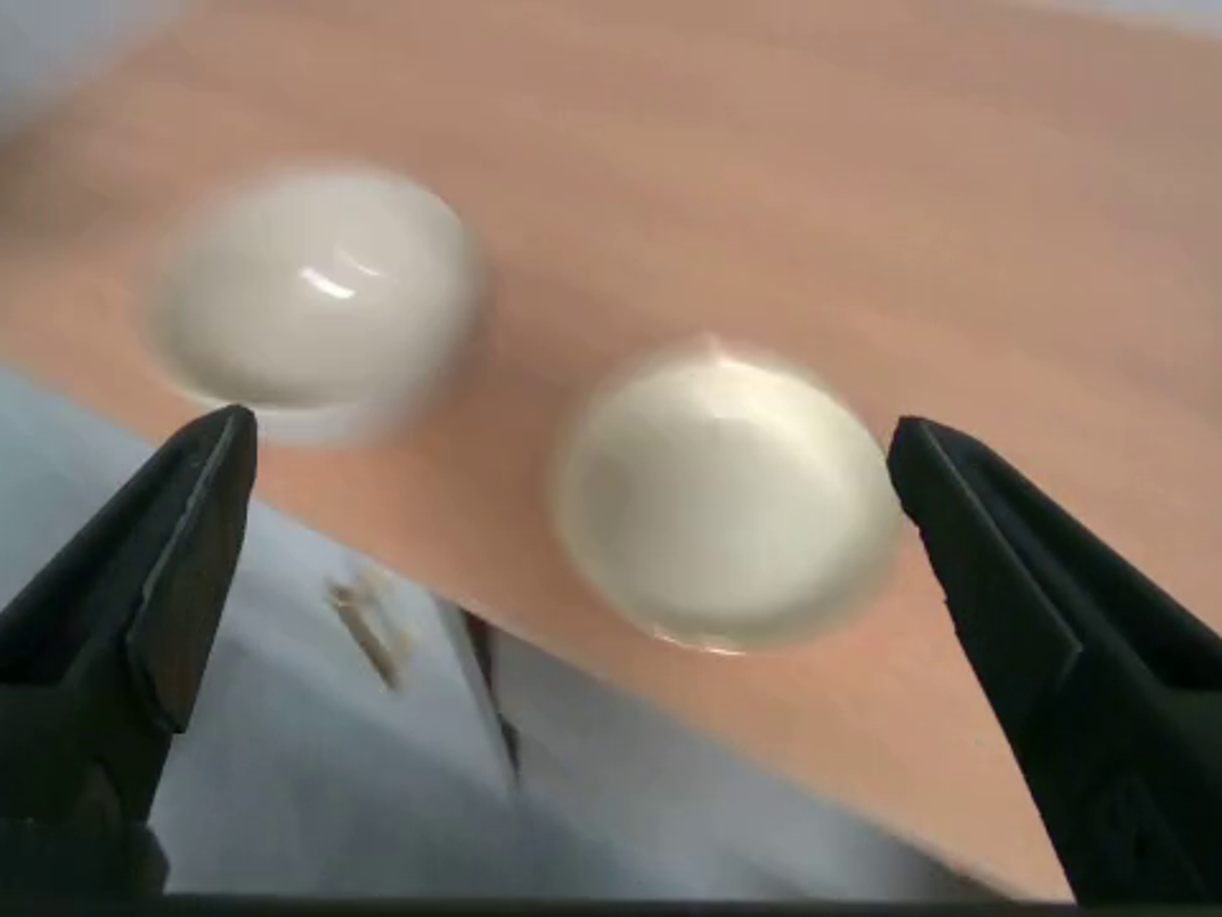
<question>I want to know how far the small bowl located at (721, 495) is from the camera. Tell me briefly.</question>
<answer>Somewhere near 379 millimeters.</answer>
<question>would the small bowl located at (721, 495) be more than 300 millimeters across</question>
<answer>no</answer>
